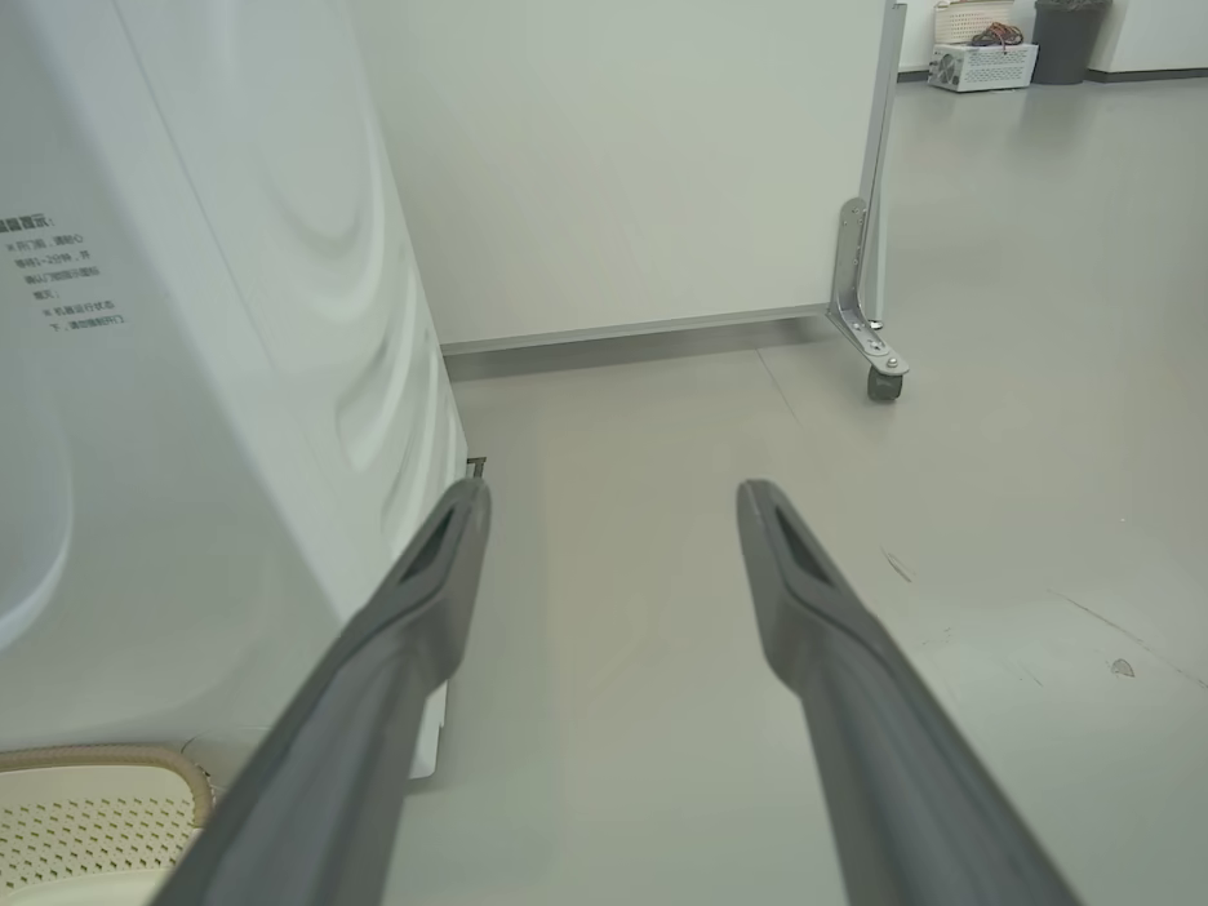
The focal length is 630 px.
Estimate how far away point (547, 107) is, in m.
0.752
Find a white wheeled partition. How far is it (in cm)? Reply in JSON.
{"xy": [873, 274], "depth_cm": 91.1}
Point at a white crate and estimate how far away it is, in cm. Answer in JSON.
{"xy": [981, 63], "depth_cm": 270.5}
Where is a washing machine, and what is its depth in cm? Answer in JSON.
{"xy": [151, 365], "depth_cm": 25.3}
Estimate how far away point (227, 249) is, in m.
0.283
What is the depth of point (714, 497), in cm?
75.7
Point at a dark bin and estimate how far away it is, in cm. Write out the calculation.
Location: (1066, 36)
Endpoints: (1032, 37), (1096, 43)
Apparent size = sqrt((1096 - 1032)**2 + (43 - 37)**2) = 64 px
Actual size ~ 28.8 cm
Depth = focal length * actual size / apparent size = 630 * 28.8 / 64 = 283.5 cm
